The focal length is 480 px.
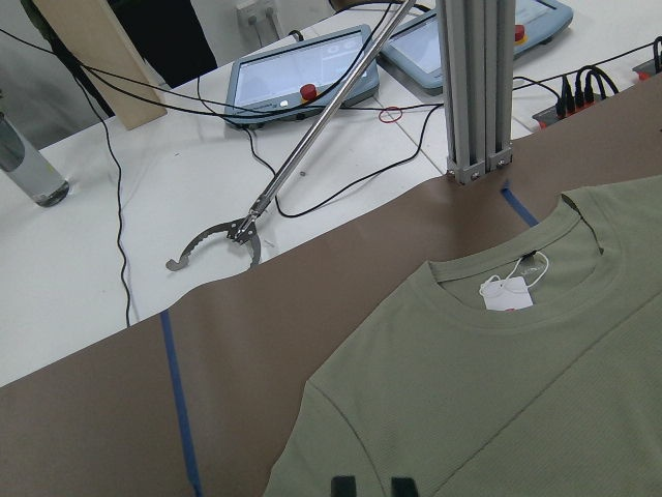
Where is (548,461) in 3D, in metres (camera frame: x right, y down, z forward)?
(0.162, 0.160, 0.356)

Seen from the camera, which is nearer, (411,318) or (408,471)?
(408,471)

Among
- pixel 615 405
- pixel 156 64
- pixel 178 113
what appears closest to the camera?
pixel 615 405

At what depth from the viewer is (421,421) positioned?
1.306ft

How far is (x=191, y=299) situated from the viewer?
545mm

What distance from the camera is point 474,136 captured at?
0.502m

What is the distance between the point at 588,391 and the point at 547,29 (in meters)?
0.668

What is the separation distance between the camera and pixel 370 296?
1.604 ft

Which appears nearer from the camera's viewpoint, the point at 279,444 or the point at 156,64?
the point at 279,444

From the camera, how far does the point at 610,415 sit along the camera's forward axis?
0.364 metres

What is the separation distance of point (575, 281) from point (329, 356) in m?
0.240

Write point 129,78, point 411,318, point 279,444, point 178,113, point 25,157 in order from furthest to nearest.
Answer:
point 178,113 > point 129,78 > point 25,157 > point 411,318 > point 279,444

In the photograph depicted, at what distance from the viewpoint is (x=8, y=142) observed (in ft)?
2.705

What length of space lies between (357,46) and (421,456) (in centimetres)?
79.2

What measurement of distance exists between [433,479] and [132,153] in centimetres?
84.3

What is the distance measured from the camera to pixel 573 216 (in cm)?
48.5

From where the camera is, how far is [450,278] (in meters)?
0.476

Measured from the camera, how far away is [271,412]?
1.439ft

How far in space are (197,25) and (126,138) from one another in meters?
0.562

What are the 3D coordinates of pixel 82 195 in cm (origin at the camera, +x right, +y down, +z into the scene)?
(-47.8, -9.9, 91.3)

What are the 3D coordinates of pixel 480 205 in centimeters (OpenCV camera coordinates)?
(16.2, -4.5, 52.4)

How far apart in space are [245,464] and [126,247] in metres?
0.494

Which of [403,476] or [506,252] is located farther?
[506,252]
